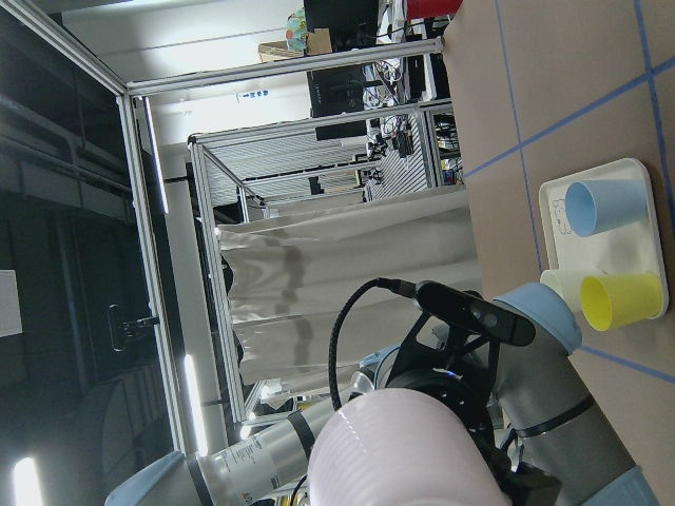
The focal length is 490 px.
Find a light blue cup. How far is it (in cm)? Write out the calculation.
Position in the image: (601, 205)
Edges: (604, 180), (607, 230)
Span in the image = √((607 − 604)² + (230 − 180)²) = 50 px
Actual span ≈ 6.5 cm
Distance = focal length × actual span / span in the image = 490 × 6.5 / 50 = 63.7 cm
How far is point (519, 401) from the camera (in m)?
0.44
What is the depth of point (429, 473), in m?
0.21
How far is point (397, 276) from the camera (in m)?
2.00
